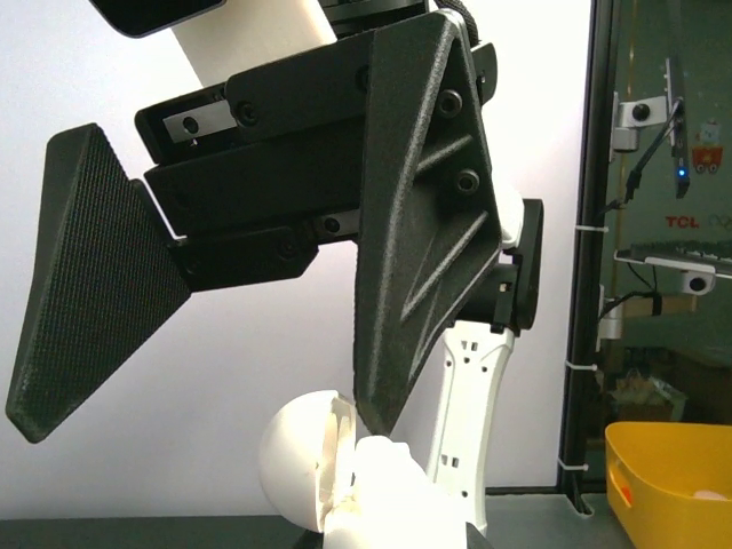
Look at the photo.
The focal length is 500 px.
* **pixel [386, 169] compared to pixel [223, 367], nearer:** pixel [386, 169]
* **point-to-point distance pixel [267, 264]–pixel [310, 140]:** 48 mm
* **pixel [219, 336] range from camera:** 740 mm
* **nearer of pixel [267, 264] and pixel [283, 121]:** pixel [283, 121]
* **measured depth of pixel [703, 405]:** 2727 mm
